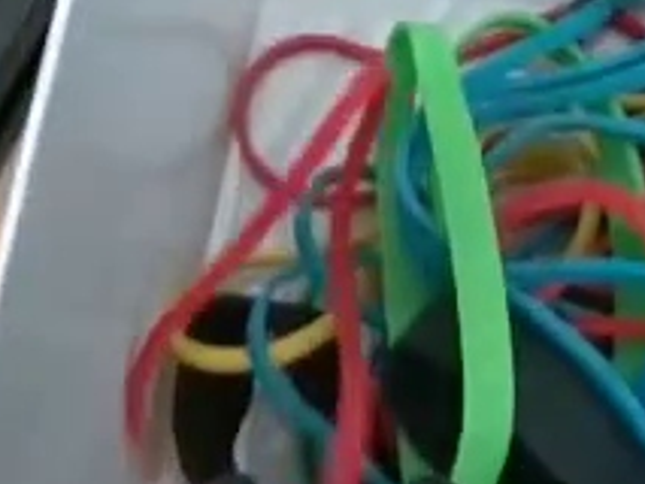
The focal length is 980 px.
depth at the bin at 89,258:
4.9 inches
pixel 264,449 range from camera:
6.1 inches
pixel 513,237 distance to camera:
6.0 inches
pixel 280,285 distance from lens:
6.3 inches
